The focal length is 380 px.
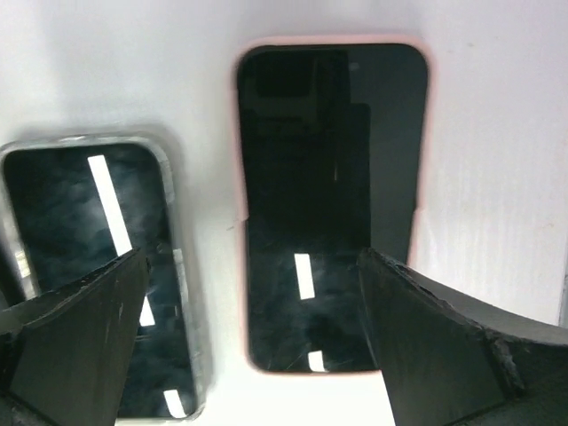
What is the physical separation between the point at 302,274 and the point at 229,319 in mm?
45

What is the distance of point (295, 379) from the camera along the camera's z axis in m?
0.201

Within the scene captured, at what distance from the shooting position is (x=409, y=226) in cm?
17.0

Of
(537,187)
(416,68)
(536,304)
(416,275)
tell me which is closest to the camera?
(416,275)

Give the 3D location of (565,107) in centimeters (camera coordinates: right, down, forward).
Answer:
(11.1, -4.2, 15.9)

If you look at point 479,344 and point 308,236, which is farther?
point 308,236

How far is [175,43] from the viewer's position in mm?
145

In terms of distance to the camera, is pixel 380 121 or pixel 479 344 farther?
pixel 380 121

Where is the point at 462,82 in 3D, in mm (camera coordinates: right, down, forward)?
(69, -50, 153)

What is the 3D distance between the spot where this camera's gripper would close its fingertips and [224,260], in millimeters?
32

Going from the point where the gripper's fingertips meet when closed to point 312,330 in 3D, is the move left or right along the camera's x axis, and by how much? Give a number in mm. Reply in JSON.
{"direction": "right", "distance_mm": 26}

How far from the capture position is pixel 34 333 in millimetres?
71

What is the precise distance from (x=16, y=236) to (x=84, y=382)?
10.4 centimetres

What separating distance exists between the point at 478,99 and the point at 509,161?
0.030 metres

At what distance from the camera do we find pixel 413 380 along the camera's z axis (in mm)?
103

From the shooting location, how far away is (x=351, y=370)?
0.646ft

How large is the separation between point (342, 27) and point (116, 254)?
13.2 centimetres

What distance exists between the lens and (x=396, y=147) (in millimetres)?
156

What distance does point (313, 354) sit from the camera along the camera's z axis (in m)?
0.191

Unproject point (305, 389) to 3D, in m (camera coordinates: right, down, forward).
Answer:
(0.011, 0.094, 0.205)

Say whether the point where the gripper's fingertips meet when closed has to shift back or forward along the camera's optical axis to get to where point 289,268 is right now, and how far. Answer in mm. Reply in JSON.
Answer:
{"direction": "forward", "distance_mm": 23}

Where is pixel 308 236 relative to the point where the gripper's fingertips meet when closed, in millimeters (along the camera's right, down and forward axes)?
(23, -7, 18)

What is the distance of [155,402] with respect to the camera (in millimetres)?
197

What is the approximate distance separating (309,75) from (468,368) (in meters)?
0.109

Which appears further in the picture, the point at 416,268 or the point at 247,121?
the point at 416,268

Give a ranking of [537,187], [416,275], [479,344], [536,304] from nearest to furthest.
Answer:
[479,344] → [416,275] → [537,187] → [536,304]

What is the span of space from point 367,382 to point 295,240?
0.094m
